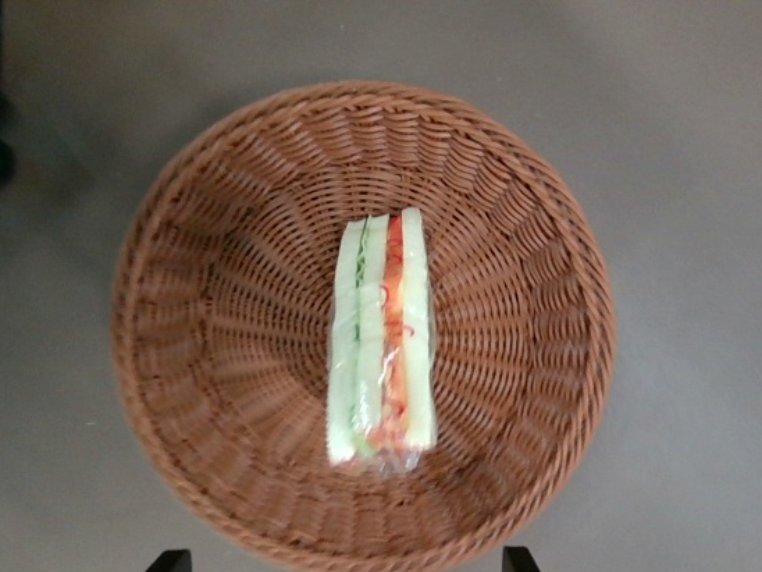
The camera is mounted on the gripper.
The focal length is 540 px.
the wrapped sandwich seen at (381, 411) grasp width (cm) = 5.2
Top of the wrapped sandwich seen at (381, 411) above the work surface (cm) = 9.5
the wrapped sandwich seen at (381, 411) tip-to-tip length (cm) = 14.3
